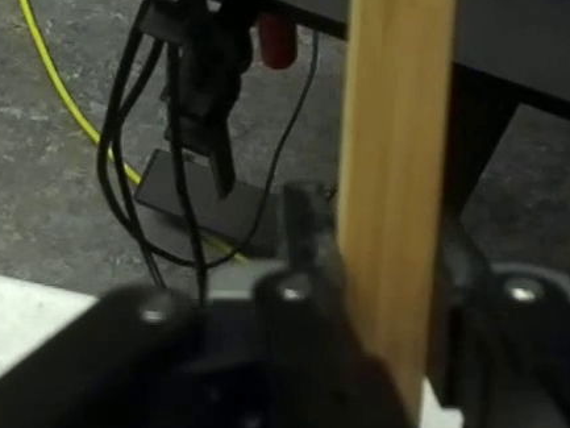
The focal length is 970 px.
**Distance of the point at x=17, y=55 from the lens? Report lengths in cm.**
123.5

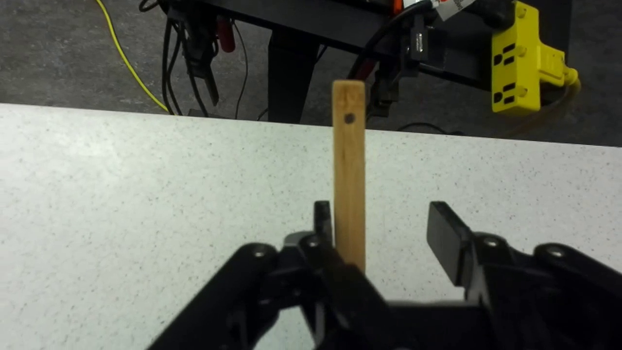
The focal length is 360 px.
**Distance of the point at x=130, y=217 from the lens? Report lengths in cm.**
27.7

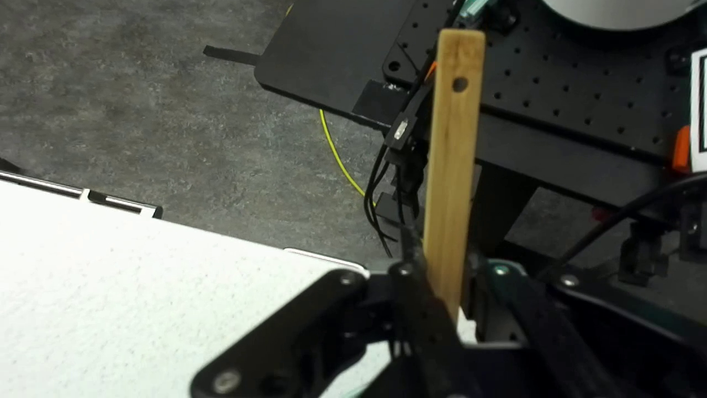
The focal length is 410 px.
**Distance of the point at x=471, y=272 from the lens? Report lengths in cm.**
13.1

